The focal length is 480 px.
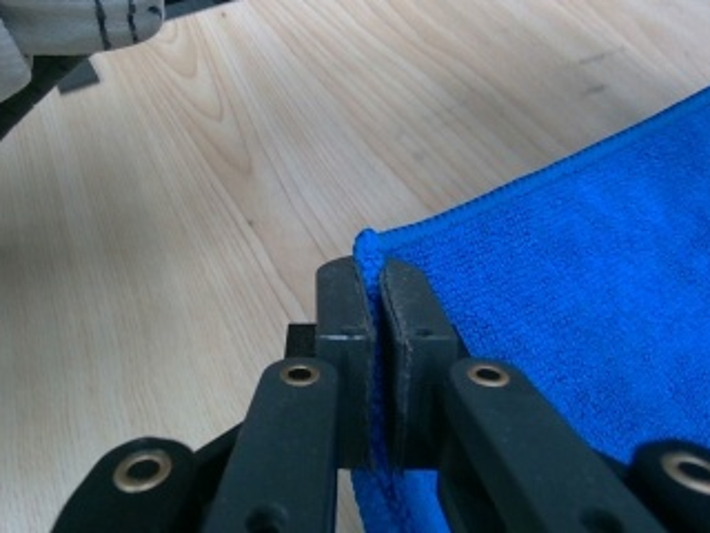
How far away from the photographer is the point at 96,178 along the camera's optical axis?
0.680 feet

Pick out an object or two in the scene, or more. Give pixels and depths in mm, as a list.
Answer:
- blue cloth (635,267): 173 mm
- bench (167,223): 195 mm

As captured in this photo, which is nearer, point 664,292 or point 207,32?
point 664,292

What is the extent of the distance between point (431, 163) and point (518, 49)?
101mm

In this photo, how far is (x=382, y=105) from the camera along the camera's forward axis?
9.34 inches

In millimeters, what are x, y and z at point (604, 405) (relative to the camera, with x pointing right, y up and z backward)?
(75, -42, -149)

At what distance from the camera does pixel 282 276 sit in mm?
182

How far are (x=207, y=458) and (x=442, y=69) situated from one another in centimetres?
23.9

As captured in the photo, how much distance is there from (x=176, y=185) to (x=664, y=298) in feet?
0.634

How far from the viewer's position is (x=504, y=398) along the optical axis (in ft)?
0.214

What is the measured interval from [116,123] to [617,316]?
0.755 ft

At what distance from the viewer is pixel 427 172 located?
213mm

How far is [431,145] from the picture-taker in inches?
8.74

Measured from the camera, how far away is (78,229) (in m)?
0.192

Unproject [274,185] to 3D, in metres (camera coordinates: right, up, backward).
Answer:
(-0.035, 0.035, -0.207)

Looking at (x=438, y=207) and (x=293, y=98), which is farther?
(x=293, y=98)

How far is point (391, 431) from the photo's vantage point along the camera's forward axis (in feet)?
0.269
